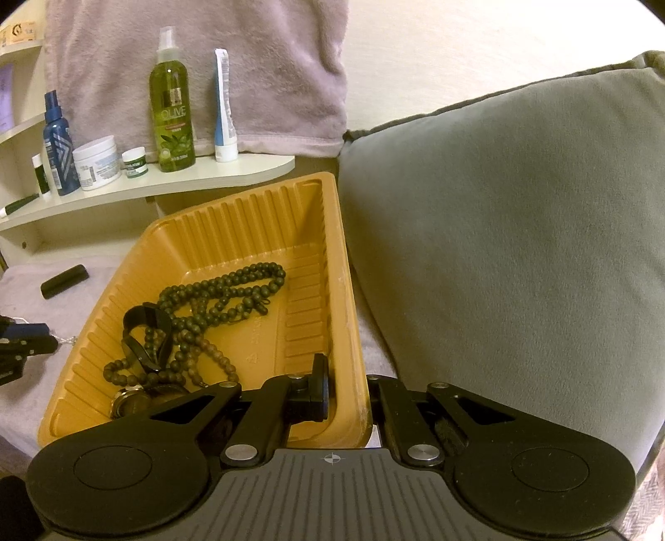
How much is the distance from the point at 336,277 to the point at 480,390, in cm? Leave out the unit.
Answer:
11.8
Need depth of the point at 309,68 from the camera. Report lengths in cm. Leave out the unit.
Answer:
29.3
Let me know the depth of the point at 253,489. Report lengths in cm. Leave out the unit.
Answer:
4.6
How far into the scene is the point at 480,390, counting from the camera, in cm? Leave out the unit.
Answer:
17.6
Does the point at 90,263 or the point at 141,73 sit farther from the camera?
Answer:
point at 90,263
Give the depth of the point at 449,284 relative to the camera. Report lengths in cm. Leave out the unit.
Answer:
19.1
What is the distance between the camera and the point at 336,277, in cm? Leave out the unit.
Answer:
14.7
